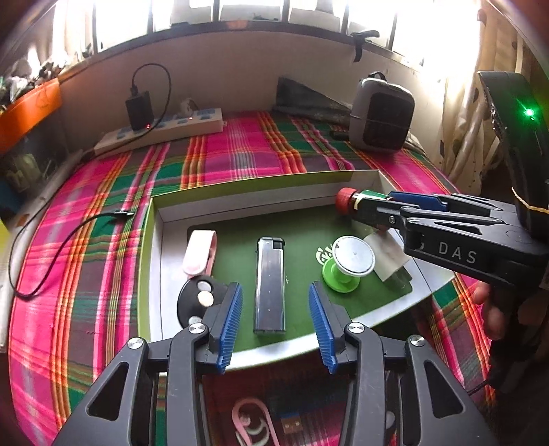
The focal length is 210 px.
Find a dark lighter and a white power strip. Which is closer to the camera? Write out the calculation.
Dark lighter: at (270, 286), depth ≈ 14.6 cm
White power strip: at (161, 132), depth ≈ 29.2 cm
Depths: 14.6 < 29.2
Closer to the camera: dark lighter
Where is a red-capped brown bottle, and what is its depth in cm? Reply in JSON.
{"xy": [348, 201], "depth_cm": 18.3}
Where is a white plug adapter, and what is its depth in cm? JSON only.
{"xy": [389, 252], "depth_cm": 15.9}
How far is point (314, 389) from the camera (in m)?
0.106
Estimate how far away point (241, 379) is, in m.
0.112
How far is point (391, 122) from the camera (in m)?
0.275
